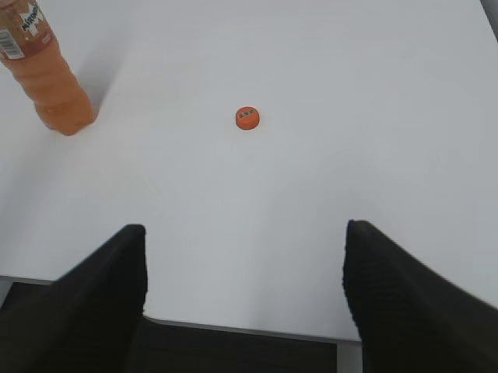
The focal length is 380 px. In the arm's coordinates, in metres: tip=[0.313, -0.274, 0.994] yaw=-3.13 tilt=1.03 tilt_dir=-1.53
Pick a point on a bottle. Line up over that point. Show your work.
Bottle: pixel (29, 52)
Going straight down, the gripper lands at: (259, 365)
Error right in the image ≈ -0.217 m
Error up in the image ≈ 0.272 m
Image right, in the arm's axes = (cos(yaw), sin(yaw)) = (cos(-3.13), sin(-3.13)) = (-1.000, -0.012)
Image up, in the arm's axes = (-sin(yaw), cos(yaw)) = (0.012, -1.000)
Move = error right × image right + error up × image up = -0.217 × (-1.000, -0.012) + 0.272 × (0.012, -1.000) = (0.220, -0.269) m
Target = tip + move = (0.313, -0.274) + (0.220, -0.269) = (0.533, -0.543) m
Distance to move = √(0.220² + (-0.269)²) = 0.348 m
Already lined up (within 0.02 m)? 0.348 ≥ 0.02, so no
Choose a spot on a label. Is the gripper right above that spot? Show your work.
Label: pixel (26, 34)
Going straight down, the gripper lands at: (259, 365)
Error right in the image ≈ -0.212 m
Error up in the image ≈ 0.275 m
Image right, in the arm's axes = (cos(yaw), sin(yaw)) = (cos(-3.13), sin(-3.13)) = (-1.000, -0.012)
Image up, in the arm's axes = (-sin(yaw), cos(yaw)) = (0.012, -1.000)
Move = error right × image right + error up × image up = -0.212 × (-1.000, -0.012) + 0.275 × (0.012, -1.000) = (0.215, -0.272) m
Target = tip + move = (0.313, -0.274) + (0.215, -0.272) = (0.528, -0.546) m
Distance to move = √(0.215² + (-0.272)²) = 0.347 m
Lined up (within 0.02 m)? 0.347 ≥ 0.02, so no
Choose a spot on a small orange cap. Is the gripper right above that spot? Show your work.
Small orange cap: pixel (247, 116)
Going straight down, the gripper lands at: (259, 365)
Error right in the image ≈ -0.005 m
Error up in the image ≈ 0.267 m
Image right, in the arm's axes = (cos(yaw), sin(yaw)) = (cos(-3.13), sin(-3.13)) = (-1.000, -0.012)
Image up, in the arm's axes = (-sin(yaw), cos(yaw)) = (0.012, -1.000)
Move = error right × image right + error up × image up = -0.005 × (-1.000, -0.012) + 0.267 × (0.012, -1.000) = (0.008, -0.267) m
Target = tip + move = (0.313, -0.274) + (0.008, -0.267) = (0.321, -0.541) m
Distance to move = √(0.008² + (-0.267)²) = 0.267 m
Lined up (within 0.02 m)? 0.267 ≥ 0.02, so no
